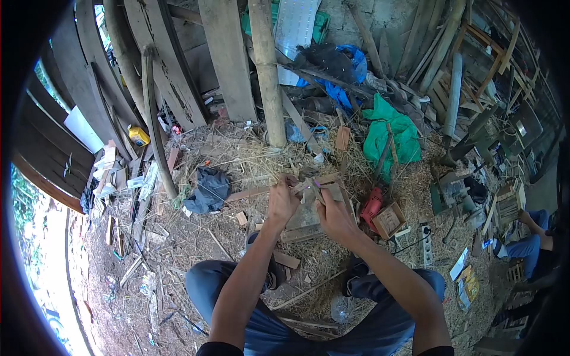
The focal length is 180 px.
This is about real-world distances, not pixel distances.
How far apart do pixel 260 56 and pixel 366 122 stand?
0.596 meters

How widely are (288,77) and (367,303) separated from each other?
127.8 cm

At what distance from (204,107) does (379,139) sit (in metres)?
1.002

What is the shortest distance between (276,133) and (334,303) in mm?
791

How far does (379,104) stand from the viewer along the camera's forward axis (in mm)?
724

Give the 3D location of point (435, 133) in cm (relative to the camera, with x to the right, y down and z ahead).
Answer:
(98.1, -33.9, 93.6)

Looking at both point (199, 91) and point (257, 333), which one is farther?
point (199, 91)

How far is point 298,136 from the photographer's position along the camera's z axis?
34.26 inches

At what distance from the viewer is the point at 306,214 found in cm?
57.5

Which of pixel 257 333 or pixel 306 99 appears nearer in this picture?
pixel 257 333

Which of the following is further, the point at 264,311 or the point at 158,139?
the point at 158,139

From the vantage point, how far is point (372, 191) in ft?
2.495

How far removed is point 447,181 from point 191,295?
101.2cm

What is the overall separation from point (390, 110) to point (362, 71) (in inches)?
13.28

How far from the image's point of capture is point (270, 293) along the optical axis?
692 millimetres

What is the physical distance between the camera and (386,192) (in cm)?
77.3

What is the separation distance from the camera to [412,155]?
0.774 metres

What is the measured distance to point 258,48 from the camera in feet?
1.780

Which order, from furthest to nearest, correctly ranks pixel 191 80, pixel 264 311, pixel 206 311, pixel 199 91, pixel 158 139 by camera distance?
pixel 199 91
pixel 191 80
pixel 158 139
pixel 264 311
pixel 206 311

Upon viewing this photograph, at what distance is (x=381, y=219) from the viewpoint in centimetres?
70.2

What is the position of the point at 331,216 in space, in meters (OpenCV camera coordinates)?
(0.081, 0.067, 0.364)

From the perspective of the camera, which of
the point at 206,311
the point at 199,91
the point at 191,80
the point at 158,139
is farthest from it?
the point at 199,91

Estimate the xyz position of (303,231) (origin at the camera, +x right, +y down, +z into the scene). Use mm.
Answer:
(38, 164, 610)
